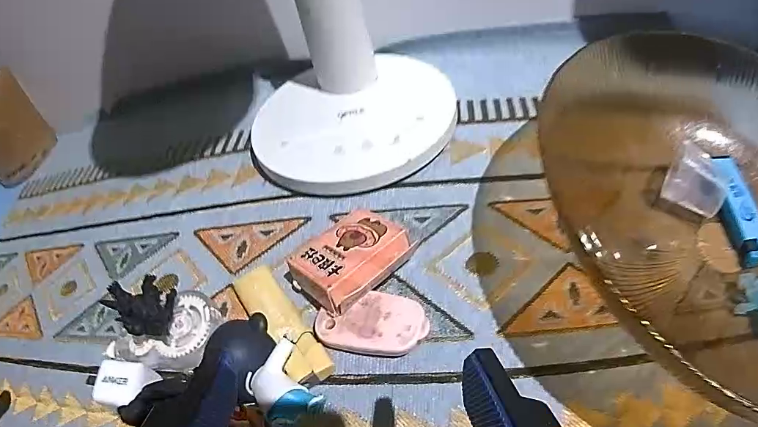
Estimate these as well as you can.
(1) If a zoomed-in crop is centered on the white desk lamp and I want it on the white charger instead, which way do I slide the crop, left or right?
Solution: Left.
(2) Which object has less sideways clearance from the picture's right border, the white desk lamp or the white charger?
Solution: The white desk lamp.
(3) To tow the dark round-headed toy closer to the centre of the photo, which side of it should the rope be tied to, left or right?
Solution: Right.
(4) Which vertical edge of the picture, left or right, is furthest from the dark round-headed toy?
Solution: Right.
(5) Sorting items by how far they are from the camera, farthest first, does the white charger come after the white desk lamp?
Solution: Yes.
